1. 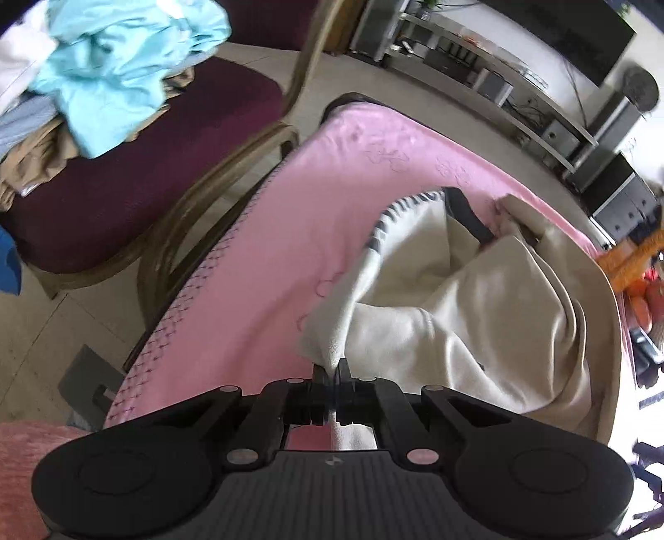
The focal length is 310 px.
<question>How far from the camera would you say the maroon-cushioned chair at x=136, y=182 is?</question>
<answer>0.195 m</answer>
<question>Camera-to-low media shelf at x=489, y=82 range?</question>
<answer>1.527 m</answer>
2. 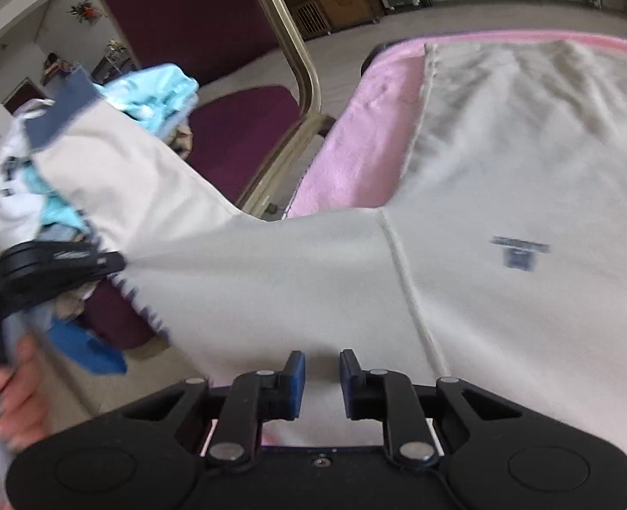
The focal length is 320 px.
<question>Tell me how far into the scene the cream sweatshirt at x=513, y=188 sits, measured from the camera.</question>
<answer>0.193 m</answer>
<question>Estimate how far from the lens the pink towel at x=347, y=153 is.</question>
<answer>0.303 m</answer>
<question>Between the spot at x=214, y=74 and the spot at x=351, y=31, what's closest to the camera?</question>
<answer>the spot at x=214, y=74</answer>
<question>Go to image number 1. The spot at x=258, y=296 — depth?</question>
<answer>0.233 m</answer>
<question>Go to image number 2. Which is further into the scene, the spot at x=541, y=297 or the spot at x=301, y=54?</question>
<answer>the spot at x=301, y=54</answer>
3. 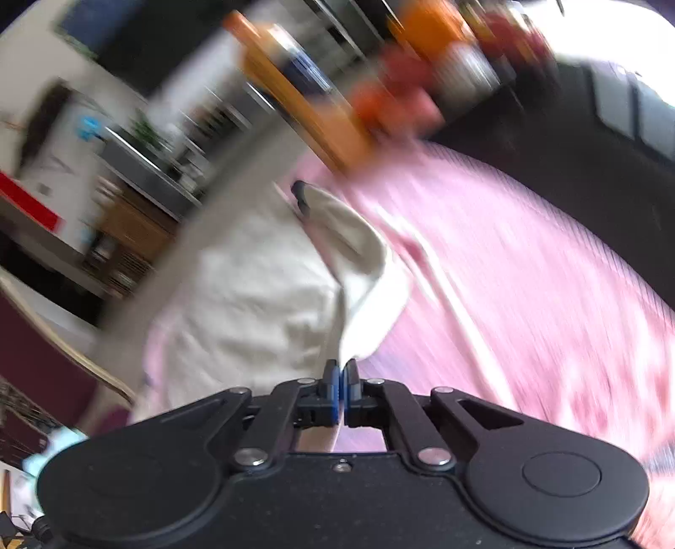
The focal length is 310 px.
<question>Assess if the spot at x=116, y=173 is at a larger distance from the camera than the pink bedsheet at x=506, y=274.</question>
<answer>yes</answer>
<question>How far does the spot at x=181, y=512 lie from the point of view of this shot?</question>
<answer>0.037 m</answer>
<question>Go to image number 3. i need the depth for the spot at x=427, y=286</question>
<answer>0.298 m</answer>
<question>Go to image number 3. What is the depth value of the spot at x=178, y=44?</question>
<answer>1.429 m</answer>
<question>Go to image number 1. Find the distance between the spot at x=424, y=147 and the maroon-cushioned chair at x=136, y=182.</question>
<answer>0.412 m</answer>
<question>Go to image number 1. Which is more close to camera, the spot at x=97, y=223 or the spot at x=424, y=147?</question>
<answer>the spot at x=97, y=223</answer>
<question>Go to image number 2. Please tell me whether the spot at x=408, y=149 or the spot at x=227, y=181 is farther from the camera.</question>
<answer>the spot at x=227, y=181</answer>
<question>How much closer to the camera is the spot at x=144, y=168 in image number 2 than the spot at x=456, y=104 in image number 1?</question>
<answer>1.559 m</answer>
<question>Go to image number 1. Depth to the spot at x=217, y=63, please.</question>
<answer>0.330 m</answer>
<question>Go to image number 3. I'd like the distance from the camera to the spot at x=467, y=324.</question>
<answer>0.256 m</answer>
